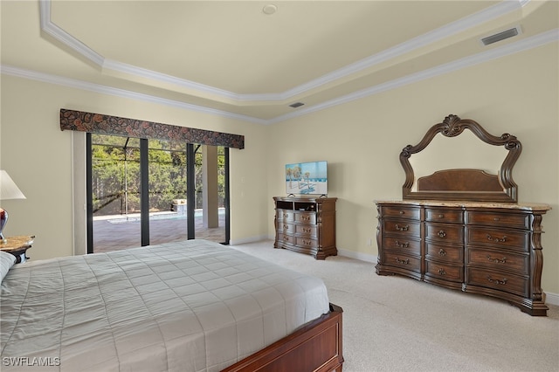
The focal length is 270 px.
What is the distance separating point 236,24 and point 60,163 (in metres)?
3.13

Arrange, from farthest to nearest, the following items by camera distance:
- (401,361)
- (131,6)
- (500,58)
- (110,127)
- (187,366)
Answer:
(110,127) → (500,58) → (131,6) → (401,361) → (187,366)

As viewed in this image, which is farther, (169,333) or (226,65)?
(226,65)

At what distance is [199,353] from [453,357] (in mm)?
1870

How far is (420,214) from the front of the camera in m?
3.36

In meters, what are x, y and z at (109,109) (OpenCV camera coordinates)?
(-2.64, -1.19, 4.20)

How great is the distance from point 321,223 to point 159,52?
3486mm

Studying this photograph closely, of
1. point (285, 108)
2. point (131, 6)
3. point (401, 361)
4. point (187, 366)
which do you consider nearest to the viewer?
point (187, 366)

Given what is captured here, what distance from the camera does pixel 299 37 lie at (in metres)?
3.13

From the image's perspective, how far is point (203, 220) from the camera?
591cm

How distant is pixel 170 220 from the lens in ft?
17.0

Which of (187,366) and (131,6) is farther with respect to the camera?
(131,6)

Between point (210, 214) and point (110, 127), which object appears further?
point (210, 214)

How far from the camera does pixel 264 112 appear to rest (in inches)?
218

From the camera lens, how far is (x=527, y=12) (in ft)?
8.32

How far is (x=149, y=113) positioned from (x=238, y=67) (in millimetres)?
1833

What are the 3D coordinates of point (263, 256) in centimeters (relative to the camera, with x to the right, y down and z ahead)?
(-29, 125, 480)

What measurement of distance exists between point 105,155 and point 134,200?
85 centimetres

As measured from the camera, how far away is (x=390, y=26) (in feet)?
9.62

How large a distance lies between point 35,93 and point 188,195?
2.61 m

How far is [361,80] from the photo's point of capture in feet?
13.1

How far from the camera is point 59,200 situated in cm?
380

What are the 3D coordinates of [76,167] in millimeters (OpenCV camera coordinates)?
(-2960, -274, 3939)
